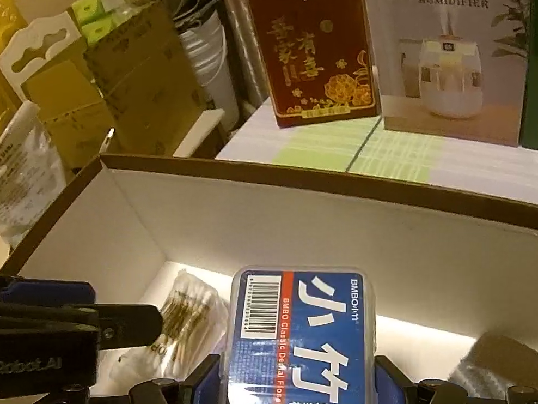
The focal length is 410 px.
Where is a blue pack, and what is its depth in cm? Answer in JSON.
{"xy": [297, 399], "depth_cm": 12.1}
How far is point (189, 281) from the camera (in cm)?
28.5
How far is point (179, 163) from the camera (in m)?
0.219
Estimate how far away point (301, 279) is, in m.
0.143
